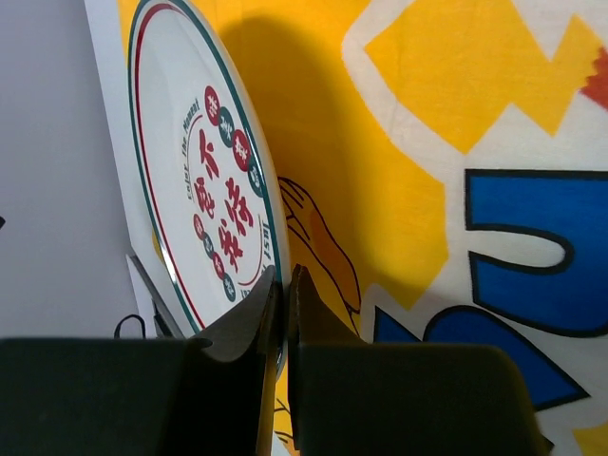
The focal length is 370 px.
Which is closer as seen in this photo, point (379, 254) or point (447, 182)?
point (447, 182)

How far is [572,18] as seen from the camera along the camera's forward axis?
0.079m

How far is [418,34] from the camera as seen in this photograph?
0.109 metres

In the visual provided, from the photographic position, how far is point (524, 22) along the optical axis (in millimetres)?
86

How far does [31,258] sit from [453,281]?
791 mm

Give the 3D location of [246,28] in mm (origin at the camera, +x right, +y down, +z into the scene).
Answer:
(-29, -102, 184)

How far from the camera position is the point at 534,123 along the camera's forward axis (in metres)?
0.089

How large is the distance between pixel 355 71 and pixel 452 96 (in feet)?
0.134

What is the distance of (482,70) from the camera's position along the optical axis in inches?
3.79

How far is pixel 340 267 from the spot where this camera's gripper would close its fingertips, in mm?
28

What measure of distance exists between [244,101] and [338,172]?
1.93 inches

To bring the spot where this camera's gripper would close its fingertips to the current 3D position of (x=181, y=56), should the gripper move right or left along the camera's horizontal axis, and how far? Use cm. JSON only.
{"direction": "left", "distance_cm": 5.3}

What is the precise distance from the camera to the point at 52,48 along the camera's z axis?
0.592m

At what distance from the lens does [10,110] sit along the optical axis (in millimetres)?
591

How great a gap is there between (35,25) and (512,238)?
742 millimetres

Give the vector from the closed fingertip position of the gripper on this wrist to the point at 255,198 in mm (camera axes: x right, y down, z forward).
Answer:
(-16, -33, 21)

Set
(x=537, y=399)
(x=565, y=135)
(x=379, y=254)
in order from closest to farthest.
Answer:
(x=565, y=135)
(x=537, y=399)
(x=379, y=254)

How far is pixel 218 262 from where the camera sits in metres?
0.234

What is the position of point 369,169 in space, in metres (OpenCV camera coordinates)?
(0.024, -0.024, 0.138)

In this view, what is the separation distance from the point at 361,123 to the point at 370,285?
0.064m

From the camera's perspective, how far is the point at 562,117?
84 mm

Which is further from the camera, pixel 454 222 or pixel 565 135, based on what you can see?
pixel 454 222

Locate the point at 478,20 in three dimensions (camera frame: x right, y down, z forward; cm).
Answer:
(4.4, -5.5, 9.4)

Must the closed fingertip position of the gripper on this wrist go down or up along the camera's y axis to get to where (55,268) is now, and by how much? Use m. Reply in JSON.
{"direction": "down", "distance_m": 0.050}

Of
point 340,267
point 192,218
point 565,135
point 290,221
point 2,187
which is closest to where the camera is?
point 565,135

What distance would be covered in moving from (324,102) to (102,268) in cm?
75.6

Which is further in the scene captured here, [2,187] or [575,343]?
[2,187]
